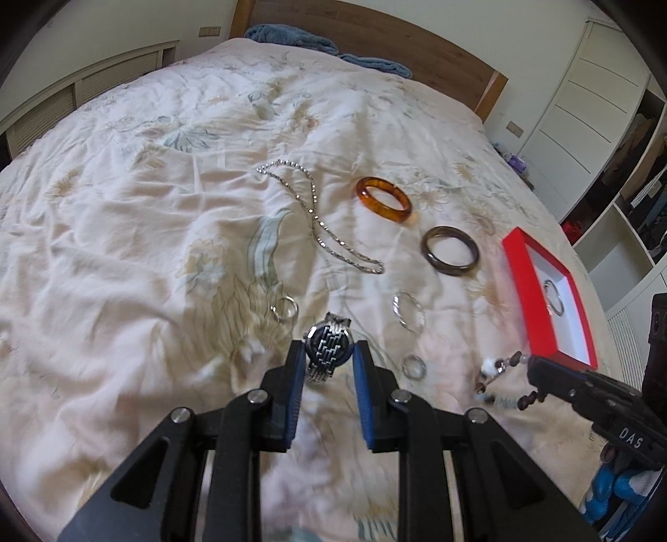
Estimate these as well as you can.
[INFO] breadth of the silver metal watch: 22 millimeters
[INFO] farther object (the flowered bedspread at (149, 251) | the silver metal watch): the flowered bedspread
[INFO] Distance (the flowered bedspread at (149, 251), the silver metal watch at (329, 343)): 156 millimeters
